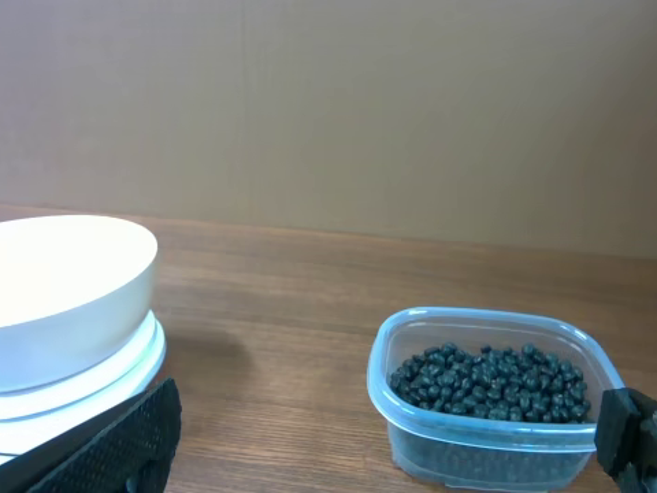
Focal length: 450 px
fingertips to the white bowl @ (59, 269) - 40 cm
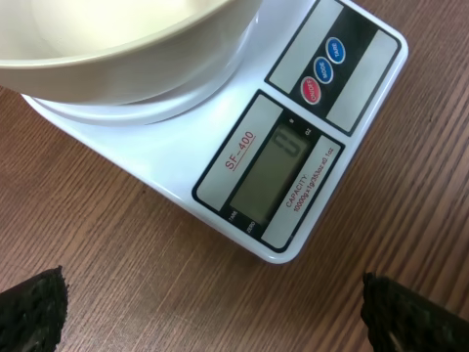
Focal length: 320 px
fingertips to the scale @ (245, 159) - 8 cm
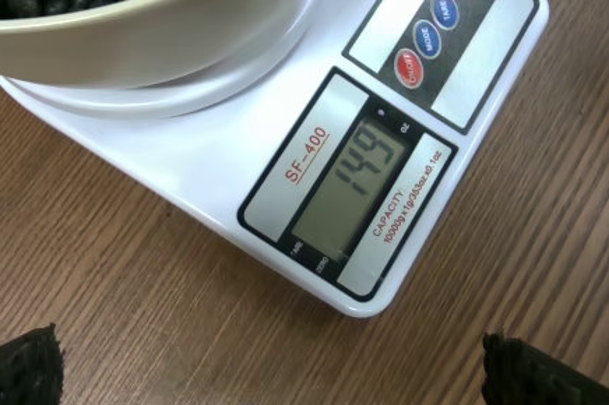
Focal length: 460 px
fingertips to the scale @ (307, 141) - 9 cm
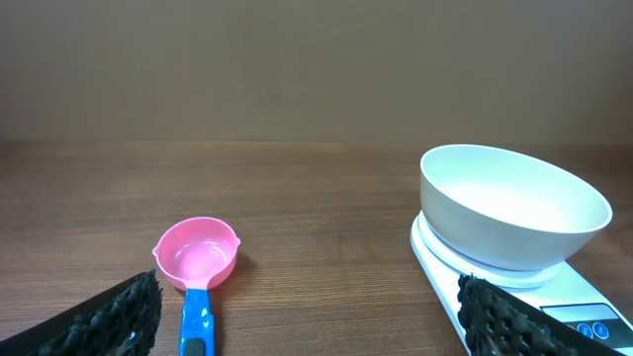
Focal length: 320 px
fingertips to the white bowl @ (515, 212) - 36 cm
